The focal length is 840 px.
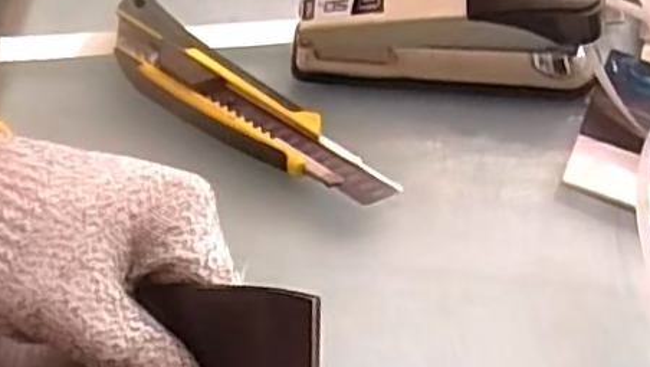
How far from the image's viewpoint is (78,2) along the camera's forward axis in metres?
0.462

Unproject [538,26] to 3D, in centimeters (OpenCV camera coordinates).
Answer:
(10.1, -7.4, 39.5)

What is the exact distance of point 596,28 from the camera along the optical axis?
391mm

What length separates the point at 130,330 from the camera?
0.257 m

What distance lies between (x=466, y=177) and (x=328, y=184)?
69mm

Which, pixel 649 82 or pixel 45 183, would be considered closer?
pixel 45 183

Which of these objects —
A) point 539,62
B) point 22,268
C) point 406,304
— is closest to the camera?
point 22,268

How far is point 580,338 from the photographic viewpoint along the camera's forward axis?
0.373 meters

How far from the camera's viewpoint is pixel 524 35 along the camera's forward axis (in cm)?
40.2

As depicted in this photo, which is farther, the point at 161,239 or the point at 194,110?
the point at 194,110

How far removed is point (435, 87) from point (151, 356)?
0.742 ft

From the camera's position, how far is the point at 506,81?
42.6cm

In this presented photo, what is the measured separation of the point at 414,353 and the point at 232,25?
0.650 feet

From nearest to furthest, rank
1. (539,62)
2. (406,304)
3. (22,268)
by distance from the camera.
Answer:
1. (22,268)
2. (406,304)
3. (539,62)

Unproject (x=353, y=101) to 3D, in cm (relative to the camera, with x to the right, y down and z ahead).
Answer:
(1.5, -4.2, 43.2)

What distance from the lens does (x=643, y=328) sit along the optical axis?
14.76 inches

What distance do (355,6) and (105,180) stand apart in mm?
186

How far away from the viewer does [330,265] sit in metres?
0.396

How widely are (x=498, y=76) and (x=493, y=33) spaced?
0.030 meters

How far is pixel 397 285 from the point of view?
1.269 feet

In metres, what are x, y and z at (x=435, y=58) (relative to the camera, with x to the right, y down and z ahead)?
(0.056, -0.063, 0.426)

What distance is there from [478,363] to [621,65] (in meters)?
0.177

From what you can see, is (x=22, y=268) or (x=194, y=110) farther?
(x=194, y=110)
